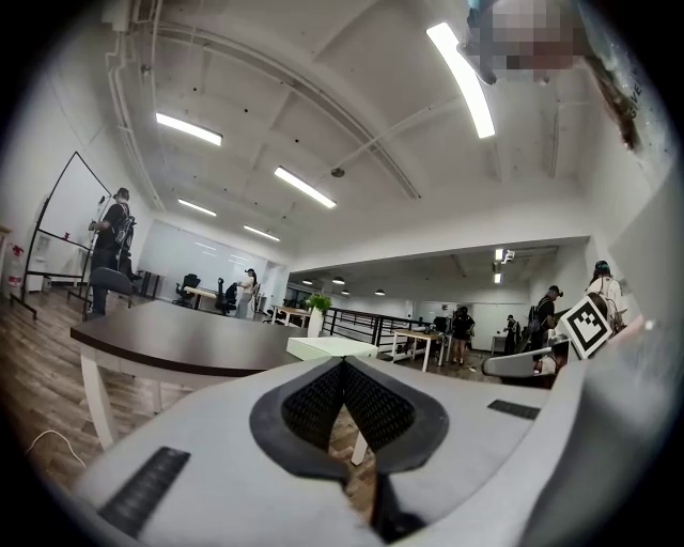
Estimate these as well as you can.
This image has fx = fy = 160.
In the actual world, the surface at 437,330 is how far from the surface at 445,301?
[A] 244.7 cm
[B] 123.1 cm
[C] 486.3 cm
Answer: A
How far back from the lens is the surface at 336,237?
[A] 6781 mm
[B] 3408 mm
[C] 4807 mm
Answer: C
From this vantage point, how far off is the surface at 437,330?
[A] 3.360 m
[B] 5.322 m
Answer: A
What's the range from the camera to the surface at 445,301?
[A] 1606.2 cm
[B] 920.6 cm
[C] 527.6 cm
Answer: C
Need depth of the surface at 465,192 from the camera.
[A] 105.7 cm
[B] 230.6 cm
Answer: B
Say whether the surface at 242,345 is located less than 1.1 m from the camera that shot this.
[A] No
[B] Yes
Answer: B
